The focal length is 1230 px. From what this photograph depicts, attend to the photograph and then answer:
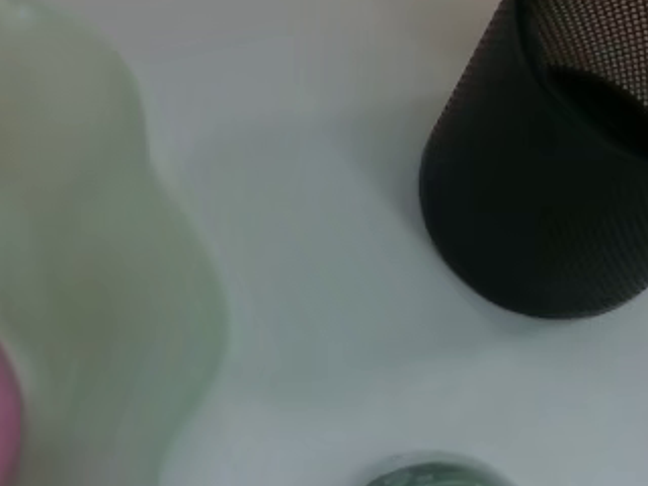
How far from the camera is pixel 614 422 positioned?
356mm

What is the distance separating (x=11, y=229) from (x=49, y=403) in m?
0.051

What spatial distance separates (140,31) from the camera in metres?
0.379

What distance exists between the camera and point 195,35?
15.02 inches

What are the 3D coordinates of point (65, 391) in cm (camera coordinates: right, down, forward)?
(-7.0, 4.1, 33.2)

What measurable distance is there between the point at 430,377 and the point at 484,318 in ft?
0.082

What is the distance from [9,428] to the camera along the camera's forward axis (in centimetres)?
29.3

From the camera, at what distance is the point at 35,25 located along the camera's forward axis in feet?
1.058

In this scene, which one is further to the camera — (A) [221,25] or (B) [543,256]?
(A) [221,25]

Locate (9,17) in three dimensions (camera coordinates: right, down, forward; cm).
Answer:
(-8.2, -5.9, 32.2)

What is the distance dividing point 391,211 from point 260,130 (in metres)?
0.047

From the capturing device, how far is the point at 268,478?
0.336 metres

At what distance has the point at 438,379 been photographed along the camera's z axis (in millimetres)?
353

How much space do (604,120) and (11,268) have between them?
17.9cm

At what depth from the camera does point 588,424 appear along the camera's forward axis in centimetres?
35.5

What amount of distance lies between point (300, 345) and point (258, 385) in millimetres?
17

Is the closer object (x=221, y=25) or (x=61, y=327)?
(x=61, y=327)

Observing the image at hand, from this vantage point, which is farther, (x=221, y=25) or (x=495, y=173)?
(x=221, y=25)

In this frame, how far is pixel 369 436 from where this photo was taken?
13.55 inches

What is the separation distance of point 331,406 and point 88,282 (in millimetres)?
76

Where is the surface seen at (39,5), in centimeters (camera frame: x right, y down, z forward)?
(-7.4, -6.2, 32.3)
